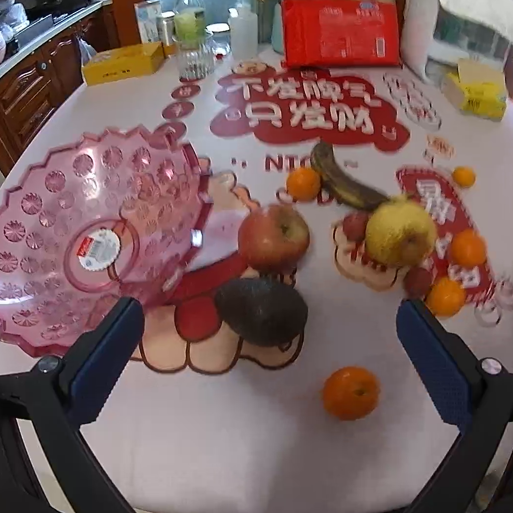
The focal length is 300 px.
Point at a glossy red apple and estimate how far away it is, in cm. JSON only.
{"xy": [272, 235], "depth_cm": 25.6}
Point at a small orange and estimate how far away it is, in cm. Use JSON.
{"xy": [351, 390], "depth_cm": 18.9}
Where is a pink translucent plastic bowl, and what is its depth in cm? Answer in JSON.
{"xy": [134, 184], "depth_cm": 33.4}
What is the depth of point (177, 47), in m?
0.54
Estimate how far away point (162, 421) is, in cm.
19.8
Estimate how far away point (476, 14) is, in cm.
40.3
